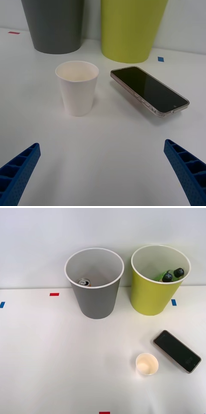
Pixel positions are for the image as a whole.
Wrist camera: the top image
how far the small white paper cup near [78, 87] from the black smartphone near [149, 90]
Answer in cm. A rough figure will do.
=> I get 15 centimetres.
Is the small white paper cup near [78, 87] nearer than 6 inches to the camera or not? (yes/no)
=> no
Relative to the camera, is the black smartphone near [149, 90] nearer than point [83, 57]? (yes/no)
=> yes
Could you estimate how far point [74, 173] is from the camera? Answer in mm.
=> Somewhere near 226 millimetres.
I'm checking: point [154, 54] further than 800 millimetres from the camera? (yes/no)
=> no
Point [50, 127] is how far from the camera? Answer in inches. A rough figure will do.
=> Roughly 11 inches from the viewpoint.
